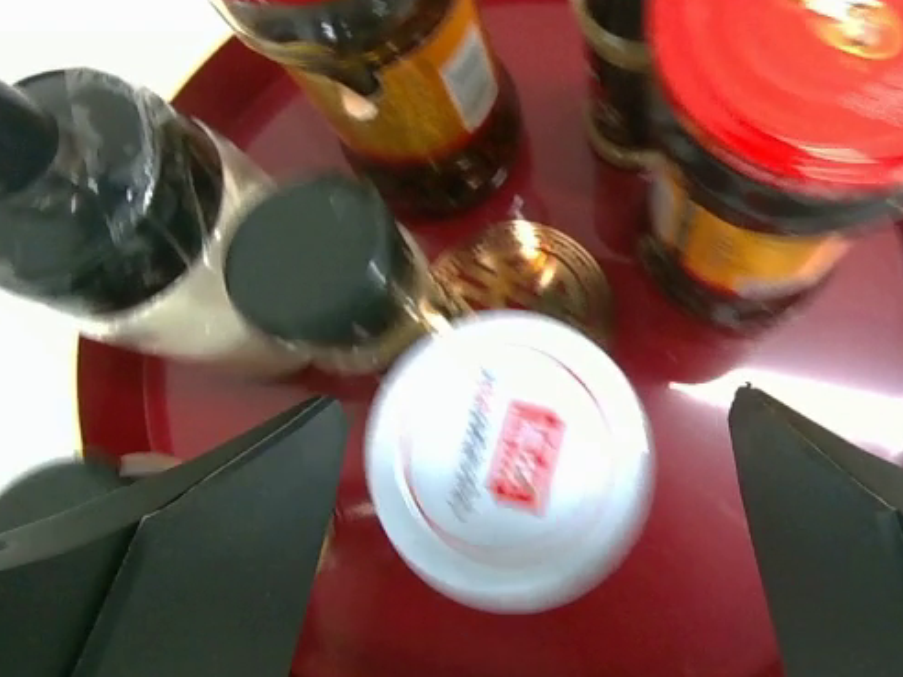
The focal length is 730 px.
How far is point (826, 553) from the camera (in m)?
0.095
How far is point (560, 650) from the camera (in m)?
0.234
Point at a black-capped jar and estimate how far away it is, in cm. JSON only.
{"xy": [318, 265], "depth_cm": 15.8}
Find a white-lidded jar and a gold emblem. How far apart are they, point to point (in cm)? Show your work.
White-lidded jar: at (511, 457), depth ≈ 15.4 cm
Gold emblem: at (520, 274), depth ≈ 26.4 cm
Gap in the image plane ≈ 4.6 cm
Depth gap = 26.4 − 15.4 = 11.0 cm
Distance = √(gap in the image plane² + depth gap²) = √(4.6² + 11.0²) = 11.9 cm
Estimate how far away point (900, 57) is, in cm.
12.6
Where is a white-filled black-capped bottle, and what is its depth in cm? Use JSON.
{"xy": [98, 221], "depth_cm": 15.7}
